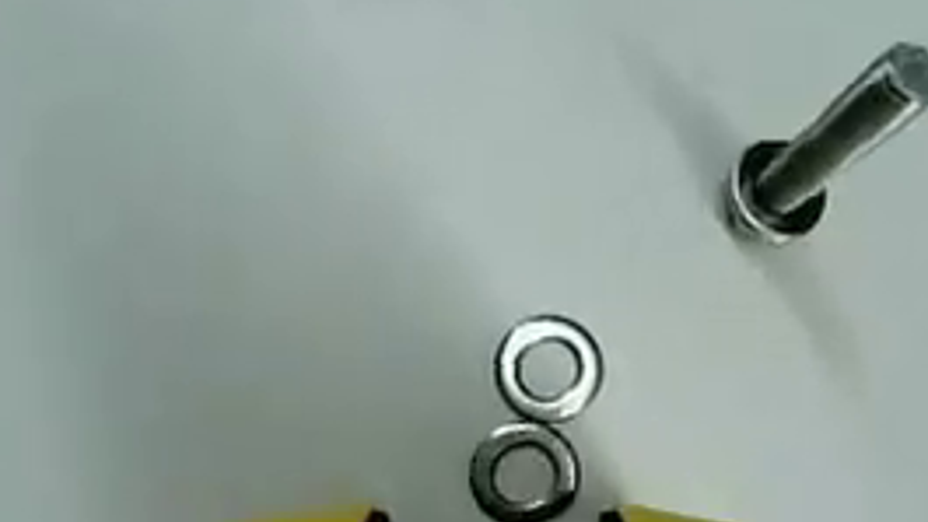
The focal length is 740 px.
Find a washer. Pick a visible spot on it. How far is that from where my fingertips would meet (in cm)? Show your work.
Where the fingertips would meet: at (515, 492), depth ≈ 12.8 cm
Washer: at (548, 408), depth ≈ 13.1 cm
Forward = object depth - fingertip depth = 13.1 - 12.8 = 0.3 cm
Right of the fingertips ≈ 0.6 cm
Down from the fingertips ≈ -1.6 cm
Distance = sqrt(forward^2 + right^2 + down^2) = sqrt(0.3^2 + 0.6^2 + (-1.6)^2) = 1.7 cm
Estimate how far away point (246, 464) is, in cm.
12.9
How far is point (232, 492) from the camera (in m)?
0.127
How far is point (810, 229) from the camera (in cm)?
13.3
